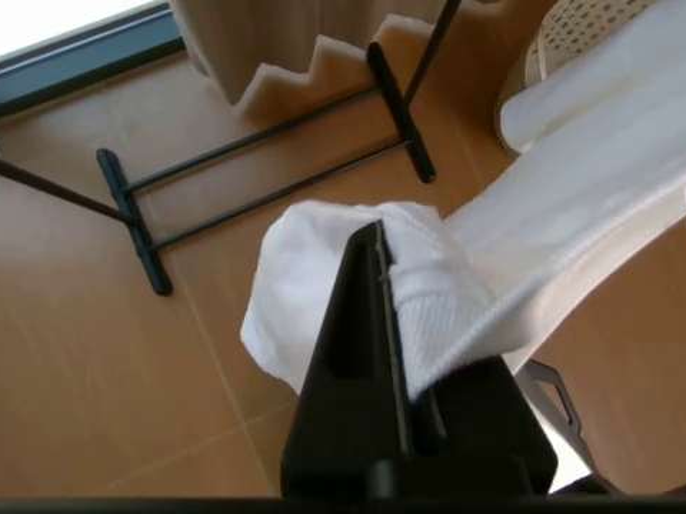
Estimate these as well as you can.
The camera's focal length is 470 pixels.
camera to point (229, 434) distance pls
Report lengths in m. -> 1.19
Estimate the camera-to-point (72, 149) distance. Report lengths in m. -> 1.23
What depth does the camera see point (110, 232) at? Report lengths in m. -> 1.23
